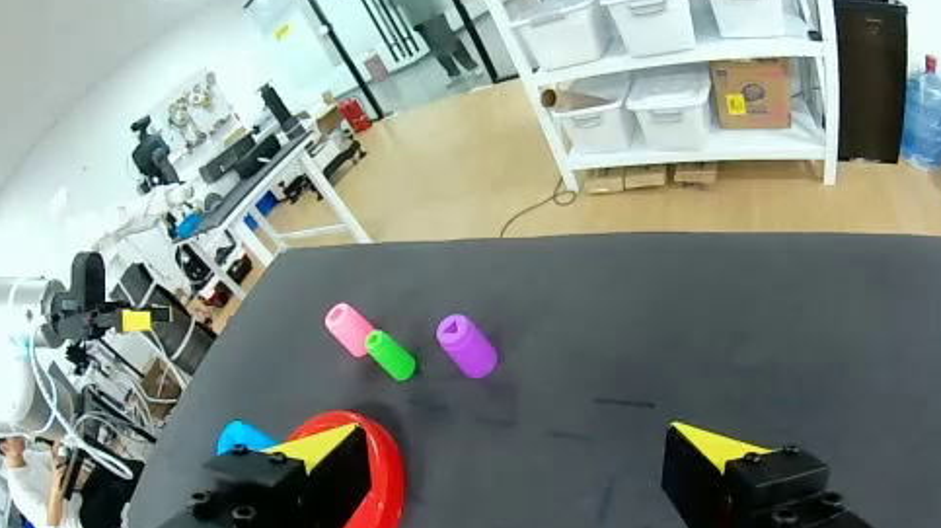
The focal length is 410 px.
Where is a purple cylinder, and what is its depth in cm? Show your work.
Location: (460, 338)
Edge pixels: (445, 320), (489, 372)
Size in the image = √((489 - 445)² + (372 - 320)²) = 68 px
Real size ≈ 6.0 cm
Depth = focal length · real size / size in the image = 410 · 6.0 / 68 = 36.2 cm
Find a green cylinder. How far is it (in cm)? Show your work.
Location: (390, 357)
Edge pixels: (369, 333), (411, 374)
Size in the image = √((411 - 369)² + (374 - 333)²) = 59 px
Real size ≈ 5.7 cm
Depth = focal length · real size / size in the image = 410 · 5.7 / 59 = 39.6 cm
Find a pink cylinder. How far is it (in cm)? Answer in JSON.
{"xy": [343, 320], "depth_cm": 41.2}
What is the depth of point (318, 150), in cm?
321.1
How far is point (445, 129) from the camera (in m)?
2.969
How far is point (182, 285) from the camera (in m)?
2.704
